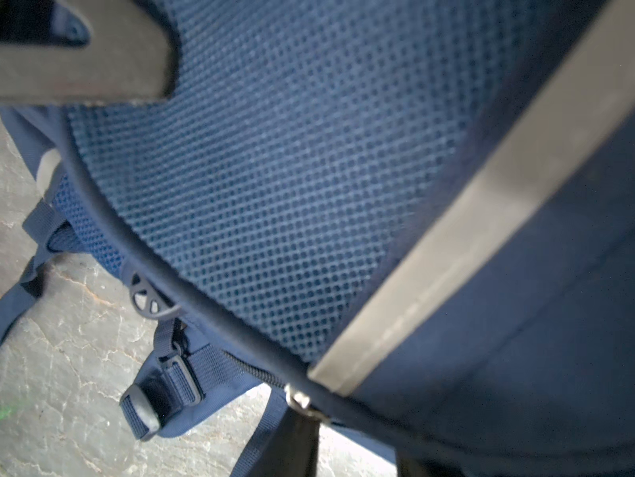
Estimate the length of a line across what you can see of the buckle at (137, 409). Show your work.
Actual size ≈ 3.7 cm
Edge pixels: (127, 388), (151, 436)
Apparent size = √((151 − 127)² + (436 − 388)²) = 54 px
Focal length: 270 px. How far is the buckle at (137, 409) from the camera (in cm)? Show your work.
Depth = focal length × actual size ÷ apparent size = 270 × 3.7 ÷ 54 = 18.5 cm
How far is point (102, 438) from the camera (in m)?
0.210
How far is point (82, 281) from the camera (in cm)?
21.1
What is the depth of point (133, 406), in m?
0.181
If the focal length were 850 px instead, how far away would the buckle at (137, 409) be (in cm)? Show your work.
Depth = focal length × actual size ÷ apparent size = 850 × 3.7 ÷ 54 = 58.2 cm
